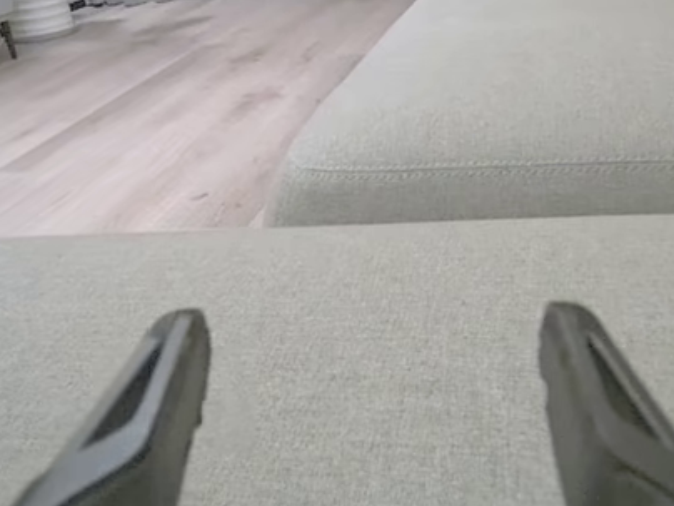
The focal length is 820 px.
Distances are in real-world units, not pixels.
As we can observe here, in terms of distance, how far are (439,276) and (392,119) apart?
0.342 metres

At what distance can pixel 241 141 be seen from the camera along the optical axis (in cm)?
184.2

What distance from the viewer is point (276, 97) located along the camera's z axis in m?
2.148

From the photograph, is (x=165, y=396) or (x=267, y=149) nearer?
(x=165, y=396)

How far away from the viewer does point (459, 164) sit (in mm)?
632

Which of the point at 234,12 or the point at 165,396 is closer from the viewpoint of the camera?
the point at 165,396

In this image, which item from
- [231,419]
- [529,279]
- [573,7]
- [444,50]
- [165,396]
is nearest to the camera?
[165,396]

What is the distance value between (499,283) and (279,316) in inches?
3.84

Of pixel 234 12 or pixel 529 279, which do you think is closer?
pixel 529 279

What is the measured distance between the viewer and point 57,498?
0.255 feet

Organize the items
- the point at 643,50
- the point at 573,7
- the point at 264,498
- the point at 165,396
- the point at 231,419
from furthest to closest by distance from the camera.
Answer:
1. the point at 573,7
2. the point at 643,50
3. the point at 231,419
4. the point at 264,498
5. the point at 165,396

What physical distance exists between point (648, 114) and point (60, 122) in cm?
187.0

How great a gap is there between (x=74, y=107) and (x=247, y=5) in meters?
1.442

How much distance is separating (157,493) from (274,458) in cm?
18.8

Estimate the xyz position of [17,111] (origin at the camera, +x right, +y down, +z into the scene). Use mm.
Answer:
(-909, -404, 2371)

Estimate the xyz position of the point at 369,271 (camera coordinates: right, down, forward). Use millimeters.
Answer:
(15, 9, 388)

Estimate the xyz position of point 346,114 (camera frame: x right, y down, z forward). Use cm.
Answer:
(0.8, -12.2, 72.7)

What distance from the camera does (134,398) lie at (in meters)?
0.095

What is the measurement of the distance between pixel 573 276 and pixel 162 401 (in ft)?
0.967

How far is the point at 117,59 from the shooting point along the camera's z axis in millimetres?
2867

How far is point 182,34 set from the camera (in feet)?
10.287

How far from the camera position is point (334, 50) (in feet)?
8.344

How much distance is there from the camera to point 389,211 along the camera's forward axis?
0.644 meters
